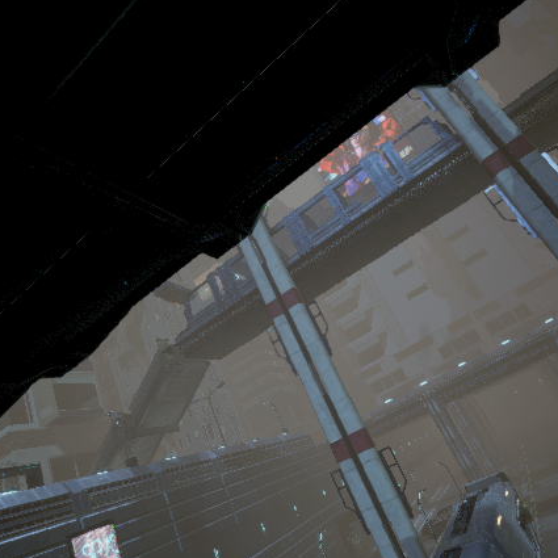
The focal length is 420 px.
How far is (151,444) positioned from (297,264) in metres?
20.8

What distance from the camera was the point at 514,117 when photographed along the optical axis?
22946 millimetres

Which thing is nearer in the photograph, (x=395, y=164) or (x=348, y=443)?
(x=348, y=443)

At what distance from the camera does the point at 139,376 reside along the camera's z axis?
62.3m

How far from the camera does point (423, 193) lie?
24.6m

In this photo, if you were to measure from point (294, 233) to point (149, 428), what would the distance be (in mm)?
19098

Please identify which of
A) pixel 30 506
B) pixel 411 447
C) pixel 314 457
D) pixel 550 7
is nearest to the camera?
pixel 30 506

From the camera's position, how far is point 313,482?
40.8 metres

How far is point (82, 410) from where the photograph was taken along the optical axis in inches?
1727

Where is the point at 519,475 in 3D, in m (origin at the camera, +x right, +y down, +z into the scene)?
(30.15, 24.94, 51.33)

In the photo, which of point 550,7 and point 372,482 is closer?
point 372,482

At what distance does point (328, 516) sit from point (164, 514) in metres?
21.1

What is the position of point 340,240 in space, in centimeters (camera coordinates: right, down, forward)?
(374, -222, 2613)

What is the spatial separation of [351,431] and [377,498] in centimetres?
346

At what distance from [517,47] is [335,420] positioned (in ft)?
241

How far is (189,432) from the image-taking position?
53.9m

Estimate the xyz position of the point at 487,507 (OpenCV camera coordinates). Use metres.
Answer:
(12.63, 13.93, 24.58)

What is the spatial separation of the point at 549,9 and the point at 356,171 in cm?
6033

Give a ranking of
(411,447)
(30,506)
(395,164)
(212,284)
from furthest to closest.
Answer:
(411,447)
(212,284)
(395,164)
(30,506)

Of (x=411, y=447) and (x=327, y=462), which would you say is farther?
(x=411, y=447)

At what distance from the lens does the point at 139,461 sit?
34490mm

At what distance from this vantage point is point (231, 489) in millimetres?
30605

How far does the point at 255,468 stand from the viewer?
113 feet
